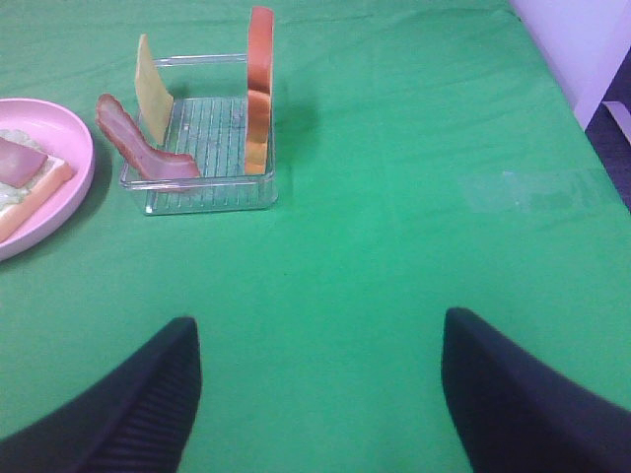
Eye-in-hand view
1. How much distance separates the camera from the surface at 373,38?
0.64m
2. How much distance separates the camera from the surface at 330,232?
0.44m
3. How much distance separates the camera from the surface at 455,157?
0.50m
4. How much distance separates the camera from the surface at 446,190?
0.47m
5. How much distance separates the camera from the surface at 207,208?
0.46m
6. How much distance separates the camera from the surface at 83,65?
0.60m
